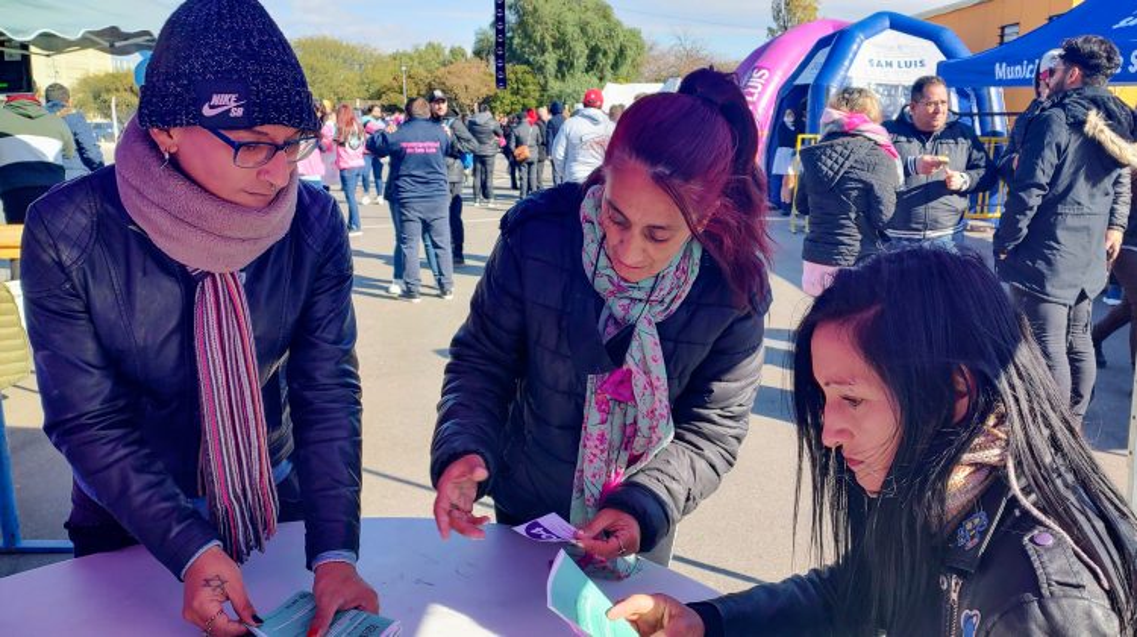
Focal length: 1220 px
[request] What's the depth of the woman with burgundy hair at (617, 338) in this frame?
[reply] Approx. 6 ft
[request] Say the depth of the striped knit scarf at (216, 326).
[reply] Approx. 5 ft
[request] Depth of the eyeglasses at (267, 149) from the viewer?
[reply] Approx. 5 ft
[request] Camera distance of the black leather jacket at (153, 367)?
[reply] Approx. 5 ft
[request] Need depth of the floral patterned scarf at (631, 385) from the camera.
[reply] Approx. 6 ft
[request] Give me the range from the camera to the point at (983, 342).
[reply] Approx. 4 ft
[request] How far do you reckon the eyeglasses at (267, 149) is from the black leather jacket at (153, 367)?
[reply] Approx. 1 ft
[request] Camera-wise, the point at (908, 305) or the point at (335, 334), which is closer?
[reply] The point at (908, 305)
